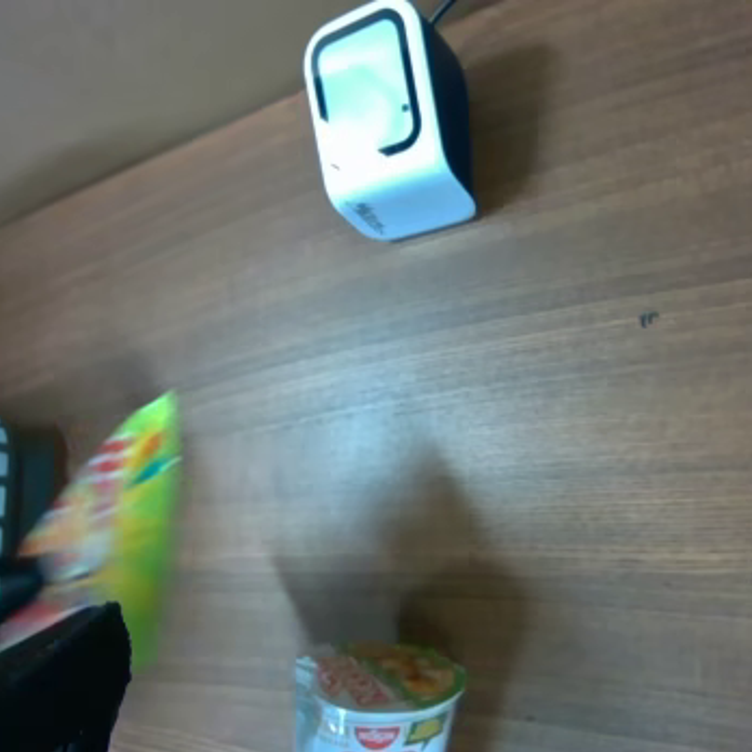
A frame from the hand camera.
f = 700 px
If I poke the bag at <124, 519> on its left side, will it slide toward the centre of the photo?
Yes
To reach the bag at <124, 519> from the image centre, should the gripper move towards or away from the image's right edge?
Away from
